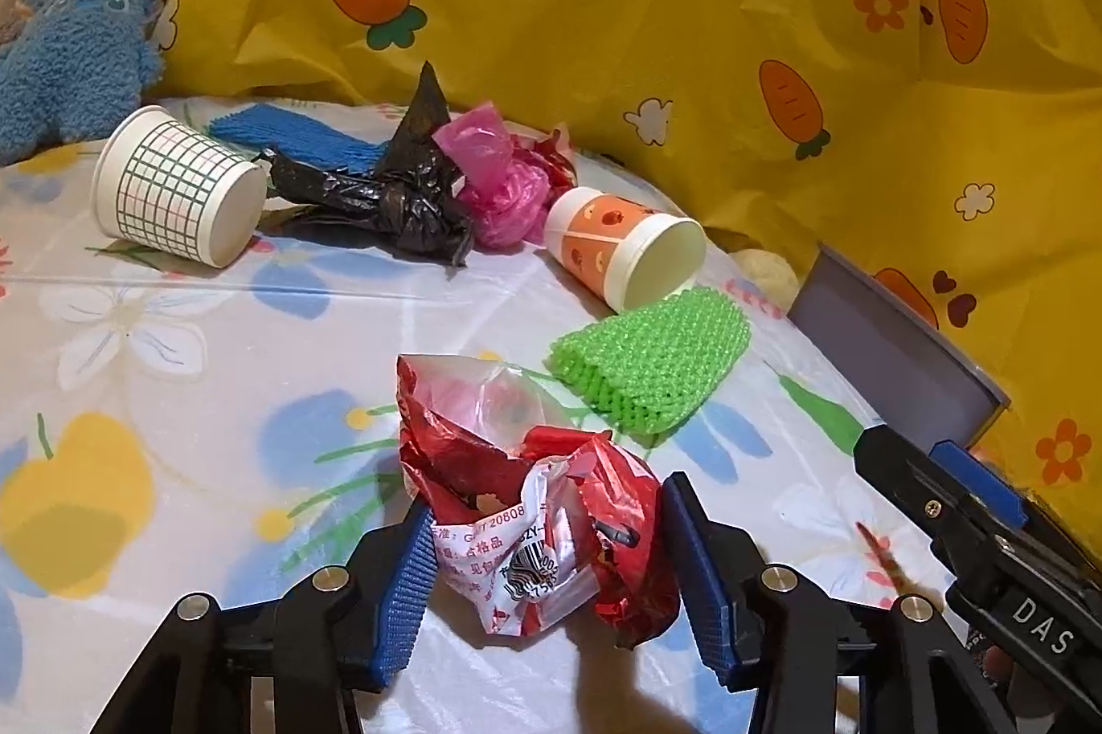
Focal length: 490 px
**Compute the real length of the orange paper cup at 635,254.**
0.095 meters, roughly.

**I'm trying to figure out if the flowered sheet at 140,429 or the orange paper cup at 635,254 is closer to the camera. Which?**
Pretty sure it's the flowered sheet.

